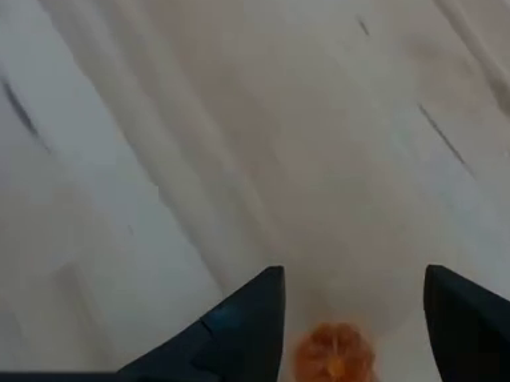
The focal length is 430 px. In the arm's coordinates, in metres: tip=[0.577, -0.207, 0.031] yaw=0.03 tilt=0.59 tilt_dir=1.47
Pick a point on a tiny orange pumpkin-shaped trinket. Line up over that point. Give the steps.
Tiny orange pumpkin-shaped trinket: at (336, 356)
Spot straight below the gripper: (339, 289)
Gap right in the image ≈ -0.001 m
Gap up in the image ≈ -0.019 m
Image right, in the arm's axes = (cos(yaw), sin(yaw)) = (cos(0.03), sin(0.03)) = (1.000, 0.030)
Image up, in the arm's axes = (-sin(yaw), cos(yaw)) = (-0.030, 1.000)
Move = gap right × image right + gap up × image up = -0.001 × (1.000, 0.030) + (-0.019) × (-0.030, 1.000) = (0.000, -0.019) m
New position = tip + move = (0.577, -0.207) + (0.000, -0.019) = (0.577, -0.226) m
Length of the move = √(0.000² + (-0.019)²) = 0.019 m
Already lined up (within 0.02 m)? 0.019 < 0.02, so yes
